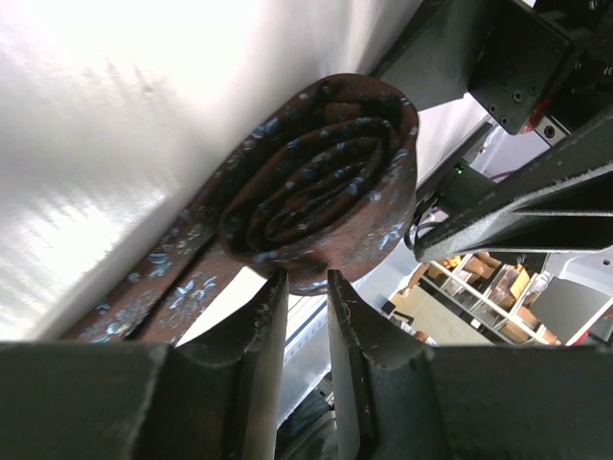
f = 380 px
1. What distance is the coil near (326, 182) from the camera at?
13.7 cm
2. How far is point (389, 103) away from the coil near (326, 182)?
3.7 cm
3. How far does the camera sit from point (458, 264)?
415.2 cm
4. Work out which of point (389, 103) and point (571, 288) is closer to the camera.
point (389, 103)
